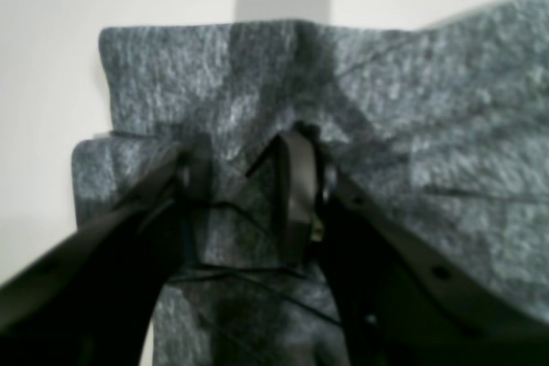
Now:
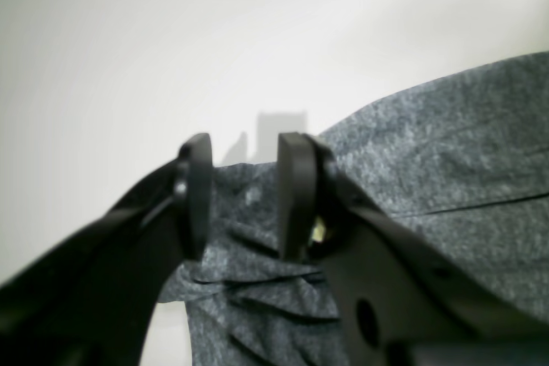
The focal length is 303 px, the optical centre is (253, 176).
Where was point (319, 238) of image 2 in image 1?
on the gripper
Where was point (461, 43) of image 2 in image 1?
out of view
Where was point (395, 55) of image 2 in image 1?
out of view
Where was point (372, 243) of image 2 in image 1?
on the gripper
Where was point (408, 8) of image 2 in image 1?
out of view
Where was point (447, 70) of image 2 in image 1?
out of view
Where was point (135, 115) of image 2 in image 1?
out of view
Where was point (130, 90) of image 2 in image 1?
out of view
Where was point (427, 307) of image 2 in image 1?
on the gripper
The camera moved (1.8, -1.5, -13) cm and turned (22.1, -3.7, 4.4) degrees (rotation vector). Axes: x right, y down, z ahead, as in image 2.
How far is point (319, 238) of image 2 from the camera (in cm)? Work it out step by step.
Same point in image 1: it moves with the camera, so can't triangulate
Depth by eye ~ 9.8 cm
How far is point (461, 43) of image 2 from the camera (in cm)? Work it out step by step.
Same point in image 1: out of view, so can't triangulate
Depth by eye ~ 19.1 cm
